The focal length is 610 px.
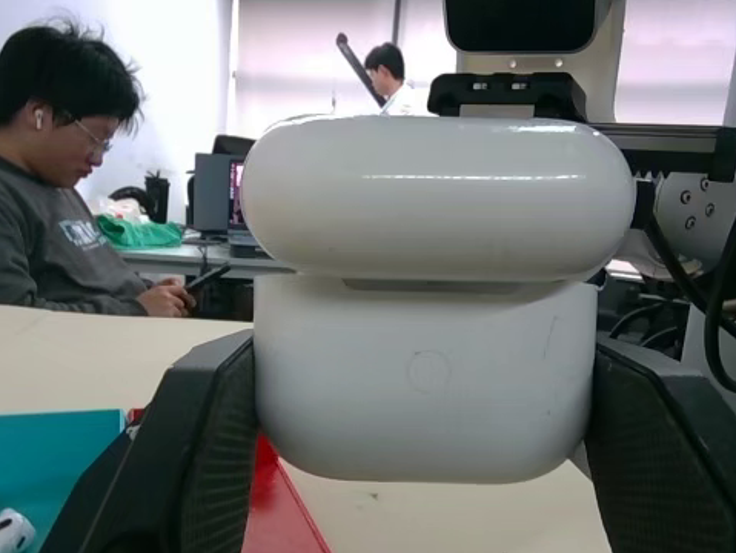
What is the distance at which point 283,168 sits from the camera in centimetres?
7.7

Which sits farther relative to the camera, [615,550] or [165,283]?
[165,283]

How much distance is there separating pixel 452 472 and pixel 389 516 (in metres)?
0.232

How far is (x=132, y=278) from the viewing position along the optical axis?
1057 mm

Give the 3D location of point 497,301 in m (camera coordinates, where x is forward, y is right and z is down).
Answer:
(0.083, 0.018, 0.004)

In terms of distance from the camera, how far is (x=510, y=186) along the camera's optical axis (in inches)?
2.90

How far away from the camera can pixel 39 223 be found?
0.899 m

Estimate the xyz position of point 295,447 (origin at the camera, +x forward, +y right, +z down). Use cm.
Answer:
(8.8, -1.1, 2.5)

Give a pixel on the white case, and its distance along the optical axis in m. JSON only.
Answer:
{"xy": [429, 298], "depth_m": 0.084}

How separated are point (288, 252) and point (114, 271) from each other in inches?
40.81

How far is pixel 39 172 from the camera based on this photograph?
944 millimetres

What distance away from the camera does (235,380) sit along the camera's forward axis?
0.083 meters

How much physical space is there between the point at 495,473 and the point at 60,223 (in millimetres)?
994

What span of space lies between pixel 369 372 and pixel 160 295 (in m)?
0.946

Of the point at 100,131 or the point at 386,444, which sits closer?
the point at 386,444

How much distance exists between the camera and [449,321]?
8.3 centimetres

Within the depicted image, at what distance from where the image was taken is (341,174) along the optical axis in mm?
74
